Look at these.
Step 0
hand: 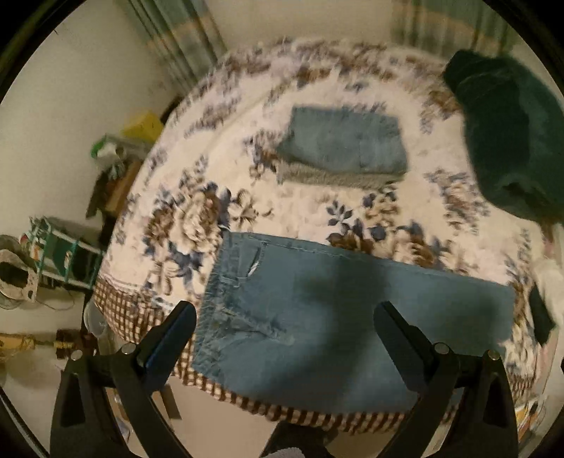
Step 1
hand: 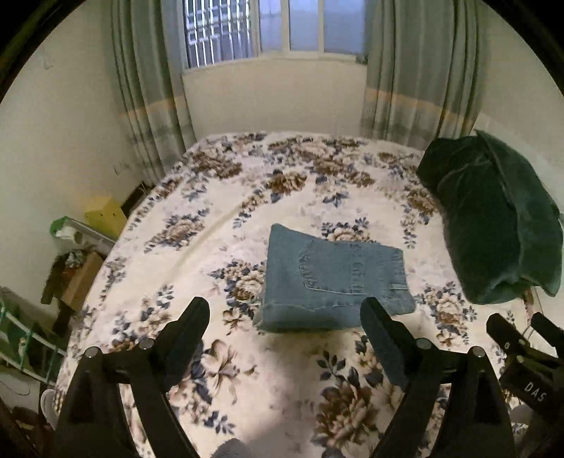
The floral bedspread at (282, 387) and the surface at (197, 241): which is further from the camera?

The surface at (197, 241) is the more distant one.

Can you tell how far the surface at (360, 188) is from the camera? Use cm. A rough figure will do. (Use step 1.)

Maybe 76 cm.

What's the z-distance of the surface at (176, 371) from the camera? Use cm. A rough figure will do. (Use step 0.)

42 cm or so.

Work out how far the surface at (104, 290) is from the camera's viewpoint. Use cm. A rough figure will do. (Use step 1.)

Estimated at 49 cm.

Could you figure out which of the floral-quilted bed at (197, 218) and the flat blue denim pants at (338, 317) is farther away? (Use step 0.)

The floral-quilted bed is the farther one.

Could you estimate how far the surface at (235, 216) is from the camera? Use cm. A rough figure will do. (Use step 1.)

The surface at (235, 216) sits about 67 cm away.

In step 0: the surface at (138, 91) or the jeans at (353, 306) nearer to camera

That would be the jeans at (353, 306).

